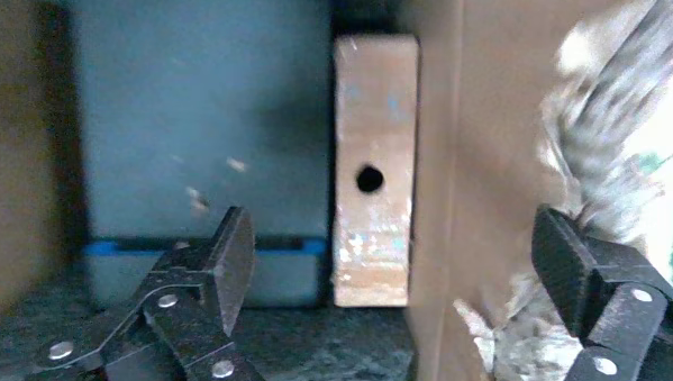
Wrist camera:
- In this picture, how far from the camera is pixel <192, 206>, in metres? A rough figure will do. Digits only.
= 0.33
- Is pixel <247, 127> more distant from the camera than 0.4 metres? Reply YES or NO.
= NO
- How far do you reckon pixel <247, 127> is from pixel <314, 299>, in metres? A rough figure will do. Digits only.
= 0.12
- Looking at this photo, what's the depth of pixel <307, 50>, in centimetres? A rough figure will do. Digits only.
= 31
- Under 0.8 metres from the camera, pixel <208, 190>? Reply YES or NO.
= YES
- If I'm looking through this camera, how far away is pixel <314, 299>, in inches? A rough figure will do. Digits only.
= 13
